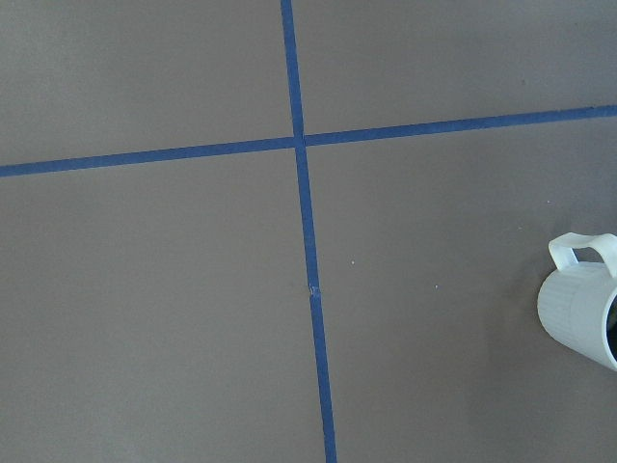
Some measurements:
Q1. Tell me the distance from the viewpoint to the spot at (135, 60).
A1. 15.8 inches

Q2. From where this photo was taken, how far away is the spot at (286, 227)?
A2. 15.8 inches

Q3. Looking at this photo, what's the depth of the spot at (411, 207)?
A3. 15.8 inches

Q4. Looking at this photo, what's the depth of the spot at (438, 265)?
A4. 15.8 inches

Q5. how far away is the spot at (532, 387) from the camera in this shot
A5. 15.8 inches

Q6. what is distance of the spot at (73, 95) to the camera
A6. 15.8 inches

